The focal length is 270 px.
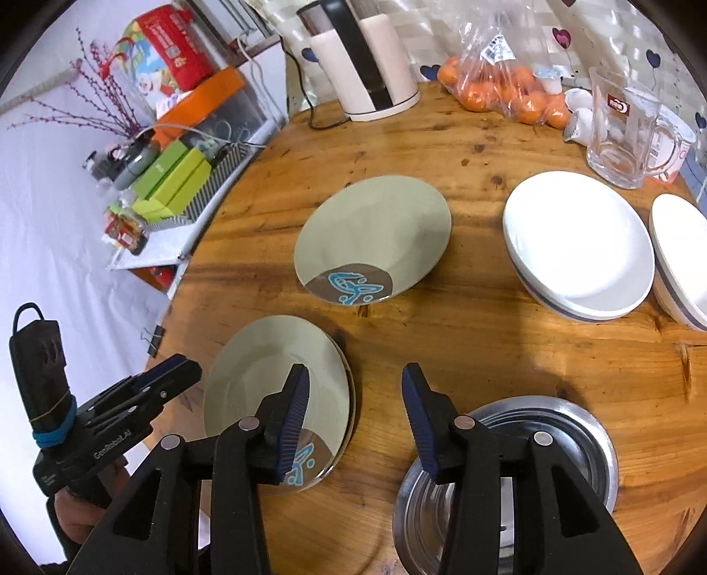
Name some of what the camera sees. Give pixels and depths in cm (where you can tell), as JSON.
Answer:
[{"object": "steel bowl", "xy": [575, 425]}, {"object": "black binder clip", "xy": [155, 339], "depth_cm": 34.5}]

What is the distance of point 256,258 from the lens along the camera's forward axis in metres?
0.32

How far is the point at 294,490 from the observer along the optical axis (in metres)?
0.15

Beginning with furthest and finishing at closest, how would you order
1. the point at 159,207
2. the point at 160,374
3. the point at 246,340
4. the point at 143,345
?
1. the point at 143,345
2. the point at 159,207
3. the point at 246,340
4. the point at 160,374

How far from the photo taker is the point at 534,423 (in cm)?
11.2

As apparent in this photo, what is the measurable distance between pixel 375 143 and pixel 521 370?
1.105 ft

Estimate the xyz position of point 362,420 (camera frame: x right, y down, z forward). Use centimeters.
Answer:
(0.7, 8.7, 18.3)

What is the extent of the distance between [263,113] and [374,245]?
672mm

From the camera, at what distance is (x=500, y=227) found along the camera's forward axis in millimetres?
206

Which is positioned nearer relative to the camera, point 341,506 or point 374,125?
point 341,506

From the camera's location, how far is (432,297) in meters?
0.20

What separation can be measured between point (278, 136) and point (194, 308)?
423 mm

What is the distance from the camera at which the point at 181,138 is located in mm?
463

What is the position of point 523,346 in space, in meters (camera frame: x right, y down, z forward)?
(0.118, 0.032, 0.159)

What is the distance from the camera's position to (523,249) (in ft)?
0.43

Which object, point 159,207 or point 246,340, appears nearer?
point 246,340

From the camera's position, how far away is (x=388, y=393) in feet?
0.61

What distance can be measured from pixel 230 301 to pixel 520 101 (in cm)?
45.5
